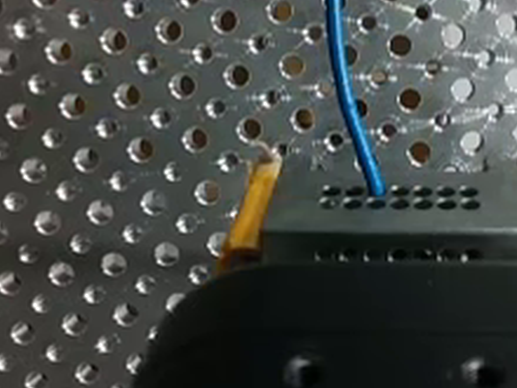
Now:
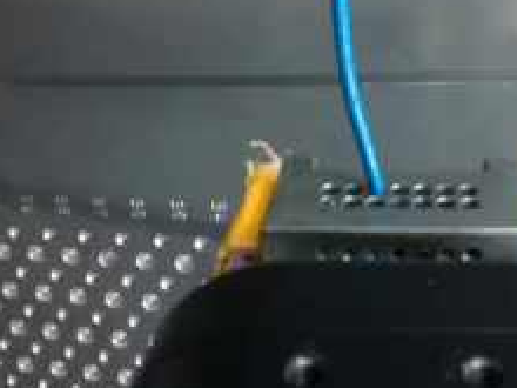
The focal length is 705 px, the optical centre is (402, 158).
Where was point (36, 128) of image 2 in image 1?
out of view
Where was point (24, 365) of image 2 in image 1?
out of view
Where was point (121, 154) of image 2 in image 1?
out of view
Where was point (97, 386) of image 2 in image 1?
out of view
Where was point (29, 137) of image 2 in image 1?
out of view
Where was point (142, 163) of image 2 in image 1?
out of view
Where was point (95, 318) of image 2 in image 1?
out of view
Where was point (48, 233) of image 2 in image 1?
out of view
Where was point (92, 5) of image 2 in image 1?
out of view
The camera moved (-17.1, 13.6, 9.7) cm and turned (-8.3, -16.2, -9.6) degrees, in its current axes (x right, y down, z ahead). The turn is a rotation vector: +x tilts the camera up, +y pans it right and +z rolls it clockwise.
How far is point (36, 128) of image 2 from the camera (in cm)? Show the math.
Same point in image 1: out of view, so can't triangulate
Depth by eye ~ 34.5 cm
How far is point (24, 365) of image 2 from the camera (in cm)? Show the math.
Same point in image 1: out of view, so can't triangulate
Depth by eye ~ 38.6 cm
